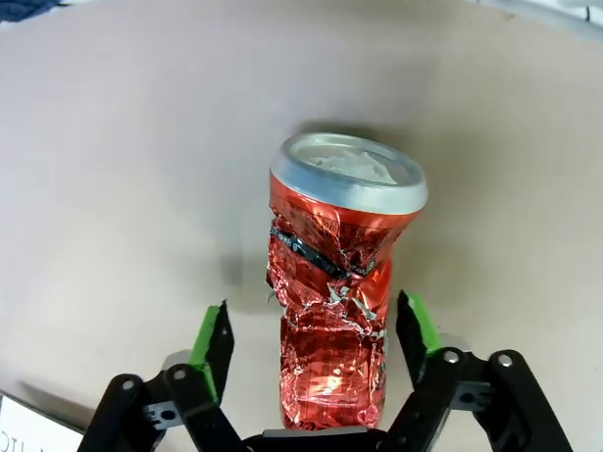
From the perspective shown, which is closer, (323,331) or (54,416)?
(323,331)

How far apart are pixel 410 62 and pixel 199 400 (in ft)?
0.42

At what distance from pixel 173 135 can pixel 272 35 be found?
58mm

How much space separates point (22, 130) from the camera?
0.499 ft

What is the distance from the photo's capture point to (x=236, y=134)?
5.35 inches

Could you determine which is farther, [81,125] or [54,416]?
[54,416]

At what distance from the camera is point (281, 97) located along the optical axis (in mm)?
127

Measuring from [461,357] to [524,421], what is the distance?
0.03 meters

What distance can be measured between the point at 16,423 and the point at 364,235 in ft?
1.19

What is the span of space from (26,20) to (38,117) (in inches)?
2.35

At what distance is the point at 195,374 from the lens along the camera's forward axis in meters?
0.10

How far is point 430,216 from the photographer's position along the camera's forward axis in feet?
0.44

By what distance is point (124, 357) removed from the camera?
7.90 inches

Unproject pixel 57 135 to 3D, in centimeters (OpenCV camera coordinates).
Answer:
(-12.3, -4.6, 14.8)

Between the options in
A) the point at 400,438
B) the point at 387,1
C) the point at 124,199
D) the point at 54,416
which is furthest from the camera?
the point at 54,416

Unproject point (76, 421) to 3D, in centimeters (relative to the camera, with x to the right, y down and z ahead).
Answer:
(-23.2, 20.2, 27.9)

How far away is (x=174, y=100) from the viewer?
0.13m

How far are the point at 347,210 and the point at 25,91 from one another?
0.18 metres

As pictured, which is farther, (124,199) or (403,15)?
(124,199)

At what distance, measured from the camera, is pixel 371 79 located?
11.9 centimetres

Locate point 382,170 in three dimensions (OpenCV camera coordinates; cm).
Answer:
(2.6, -1.8, 11.2)

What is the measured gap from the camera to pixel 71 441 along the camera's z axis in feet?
0.73

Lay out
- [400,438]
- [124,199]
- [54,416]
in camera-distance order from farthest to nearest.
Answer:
[54,416], [124,199], [400,438]
